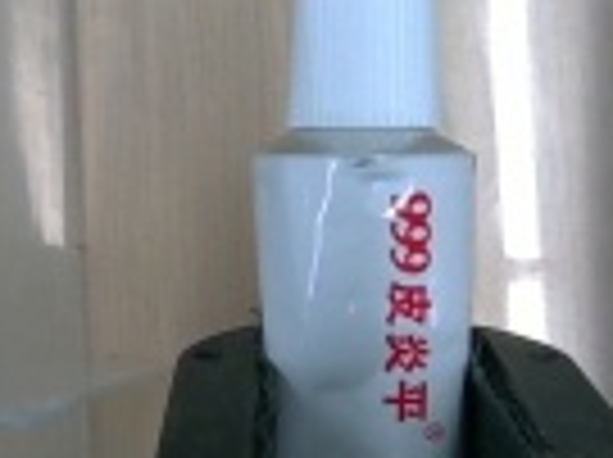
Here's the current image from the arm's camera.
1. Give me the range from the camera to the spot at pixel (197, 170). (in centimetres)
Estimated at 17.0 centimeters.
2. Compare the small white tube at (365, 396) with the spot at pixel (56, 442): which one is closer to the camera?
The small white tube at (365, 396) is closer to the camera.
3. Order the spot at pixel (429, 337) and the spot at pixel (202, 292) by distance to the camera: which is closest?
It looks like the spot at pixel (429, 337) is nearer.
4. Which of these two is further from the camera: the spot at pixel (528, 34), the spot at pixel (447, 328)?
The spot at pixel (528, 34) sits farther back.
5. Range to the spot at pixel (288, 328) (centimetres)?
Roughly 9.5 centimeters from the viewpoint.
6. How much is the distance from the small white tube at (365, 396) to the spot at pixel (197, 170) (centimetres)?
My estimate is 8.5 centimeters.
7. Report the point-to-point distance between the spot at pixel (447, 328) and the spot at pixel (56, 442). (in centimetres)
The distance is about 9.6 centimeters.
